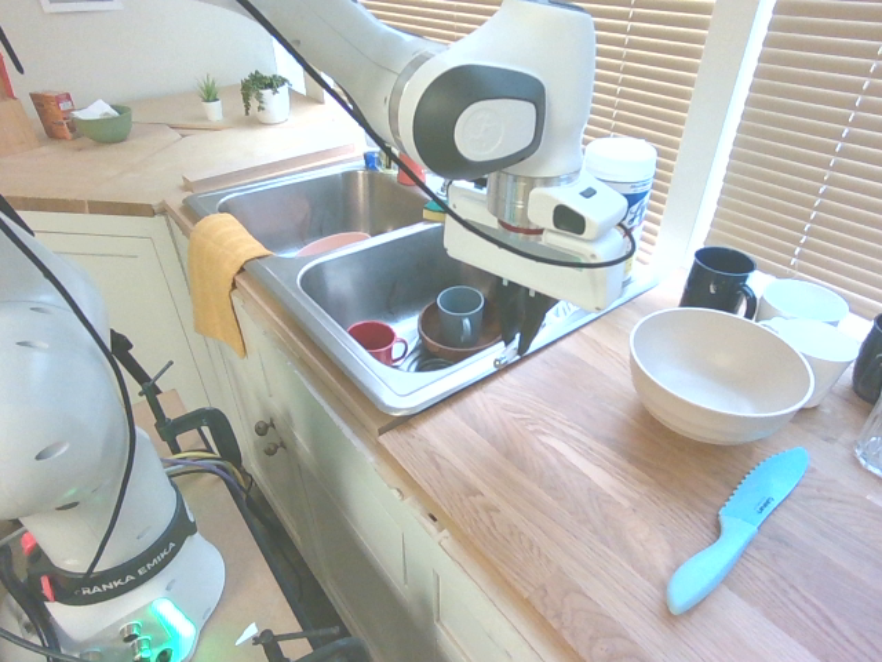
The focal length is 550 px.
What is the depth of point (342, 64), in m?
0.45
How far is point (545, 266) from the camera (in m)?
0.52
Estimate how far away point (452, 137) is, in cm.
39.1
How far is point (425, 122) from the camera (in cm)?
38.7
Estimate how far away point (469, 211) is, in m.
0.55
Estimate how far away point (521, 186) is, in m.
0.47
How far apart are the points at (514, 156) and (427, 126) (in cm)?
7.3
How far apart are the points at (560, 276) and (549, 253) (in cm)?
2.4
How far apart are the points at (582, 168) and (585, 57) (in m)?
0.09
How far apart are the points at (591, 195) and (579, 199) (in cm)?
1.4
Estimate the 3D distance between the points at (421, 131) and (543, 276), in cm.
19.7
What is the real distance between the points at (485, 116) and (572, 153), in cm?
10.3
